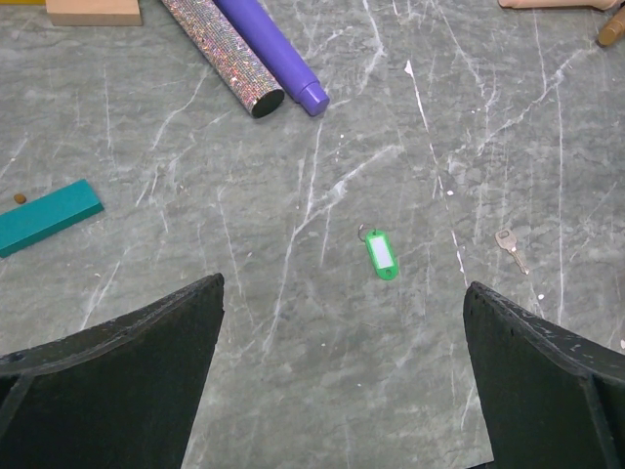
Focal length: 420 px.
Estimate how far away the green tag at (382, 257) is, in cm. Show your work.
Physical size ~ 4.9 cm
Endpoints: (373, 229), (390, 278)
Size in pixels = sqrt((390 - 373)**2 + (278 - 229)**2) = 52 px
Distance = focal length * physical size / size in pixels = 420 * 4.9 / 52 = 39.6 cm
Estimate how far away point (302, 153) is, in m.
0.412
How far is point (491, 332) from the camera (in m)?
0.117
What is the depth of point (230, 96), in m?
0.412
